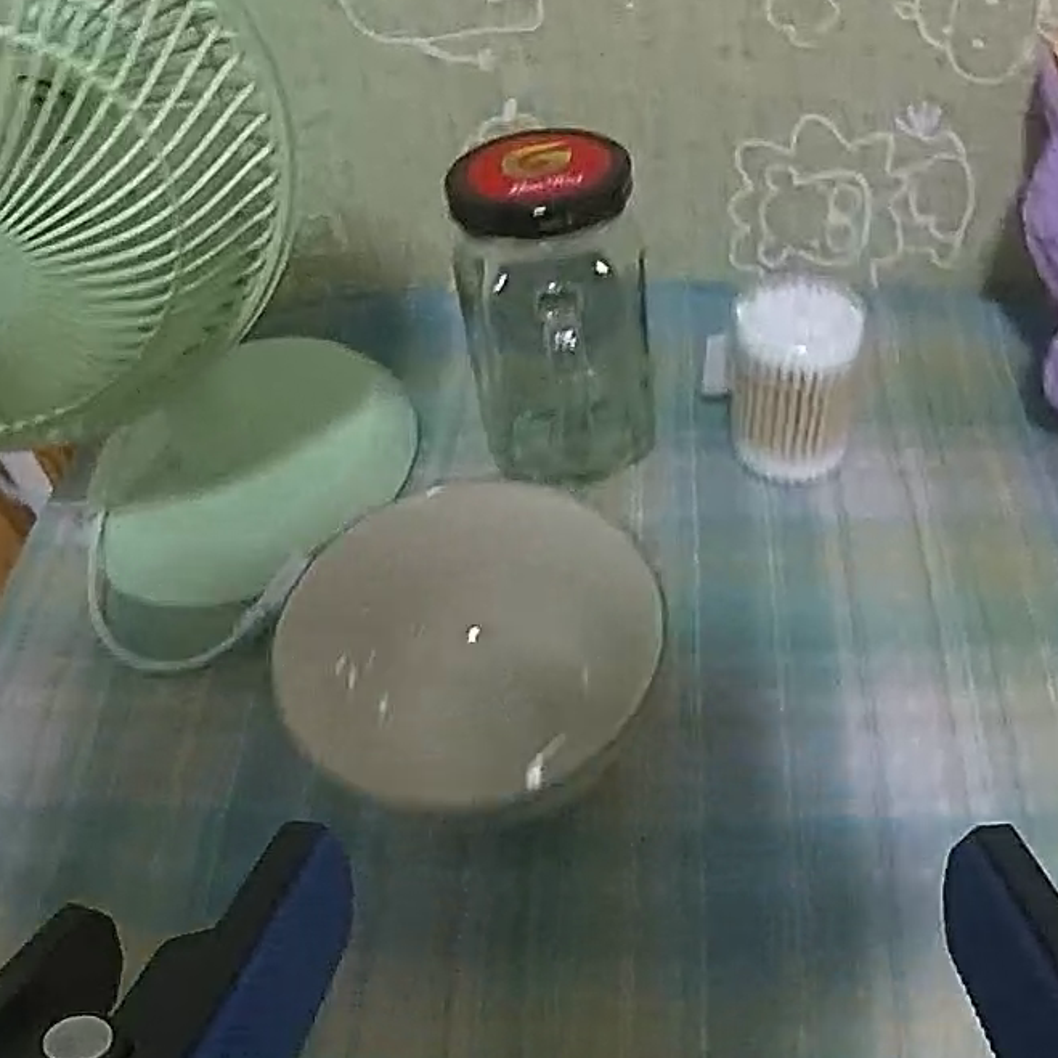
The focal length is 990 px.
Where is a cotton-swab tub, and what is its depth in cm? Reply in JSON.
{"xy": [793, 379], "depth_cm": 38.9}
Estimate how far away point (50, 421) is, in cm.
28.5
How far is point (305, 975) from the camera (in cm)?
9.7
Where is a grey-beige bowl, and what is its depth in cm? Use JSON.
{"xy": [469, 652], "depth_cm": 35.0}
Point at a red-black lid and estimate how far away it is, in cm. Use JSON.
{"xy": [540, 188], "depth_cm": 34.1}
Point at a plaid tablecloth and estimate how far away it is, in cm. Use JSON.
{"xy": [813, 703], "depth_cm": 36.1}
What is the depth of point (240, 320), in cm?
30.6
